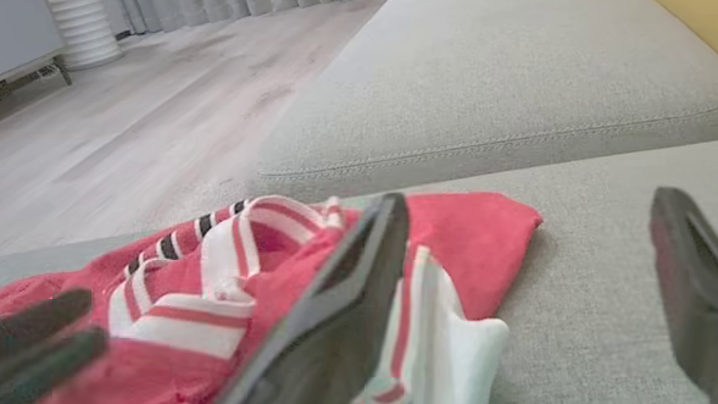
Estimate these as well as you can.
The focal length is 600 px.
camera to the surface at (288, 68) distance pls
~2.413 meters.
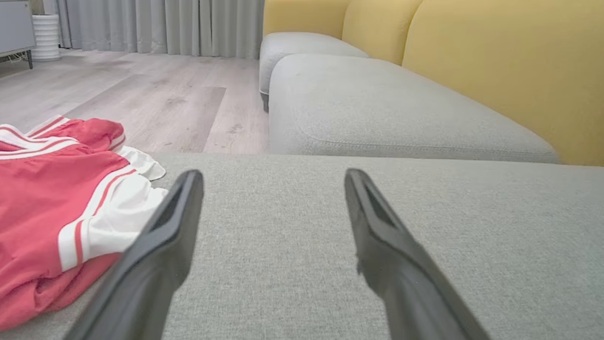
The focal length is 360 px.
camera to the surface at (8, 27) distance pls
~2.089 meters.
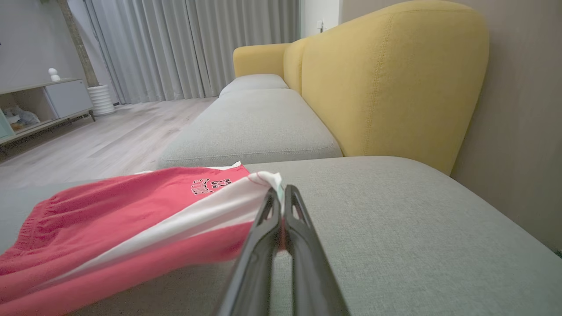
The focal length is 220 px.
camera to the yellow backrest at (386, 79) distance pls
~0.501 meters.
